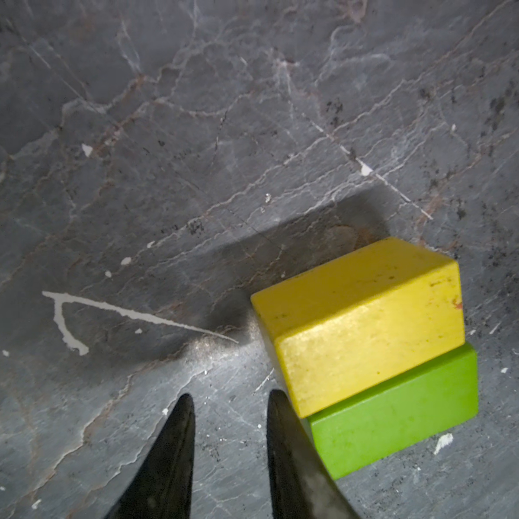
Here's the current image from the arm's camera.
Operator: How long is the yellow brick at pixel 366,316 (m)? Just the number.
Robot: 0.058
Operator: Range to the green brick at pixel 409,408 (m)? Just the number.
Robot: 0.094
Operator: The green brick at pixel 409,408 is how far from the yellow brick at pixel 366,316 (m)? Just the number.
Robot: 0.038
